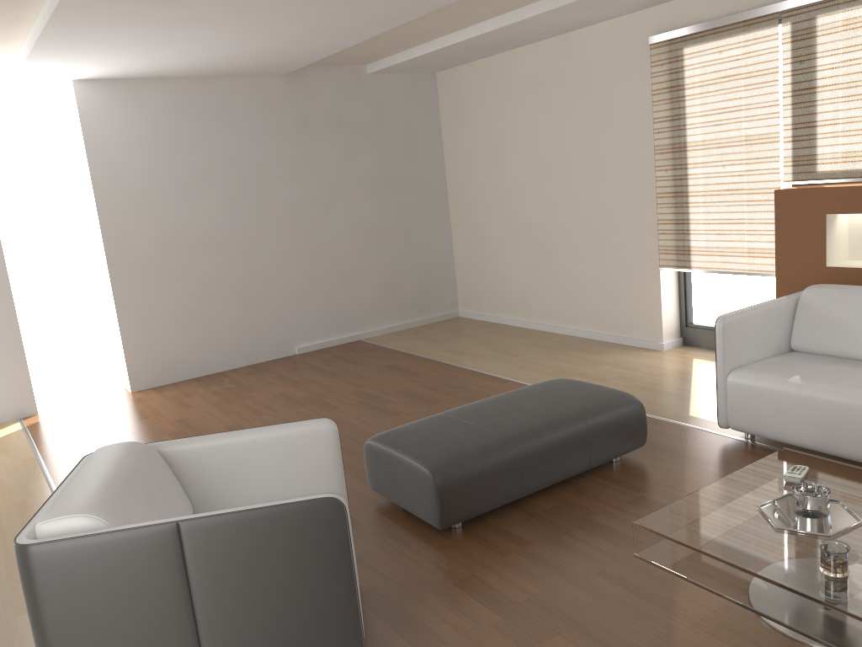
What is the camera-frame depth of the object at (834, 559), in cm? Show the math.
Edges: (834, 540), (834, 577)
Physical size across the view ≈ 10.7 cm
Apparent size = 577 − 540 = 37 px
Focal length ≈ 750 px
Depth = focal length × physical size / apparent size = 750 × 10.7 / 37 = 216.9 cm
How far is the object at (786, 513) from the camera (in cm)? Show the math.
Edges: (785, 499), (786, 526)
Physical size across the view ≈ 8.8 cm
Apparent size = √((786 − 785)² + (526 − 499)²) = 27 px
Depth = focal length × physical size / apparent size = 750 × 8.8 / 27 = 244.4 cm
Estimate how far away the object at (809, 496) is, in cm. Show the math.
Edges: (792, 493), (830, 493)
Physical size across the view ≈ 12.8 cm
Apparent size = 830 − 792 = 38 px
Depth = focal length × physical size / apparent size = 750 × 12.8 / 38 = 252.6 cm
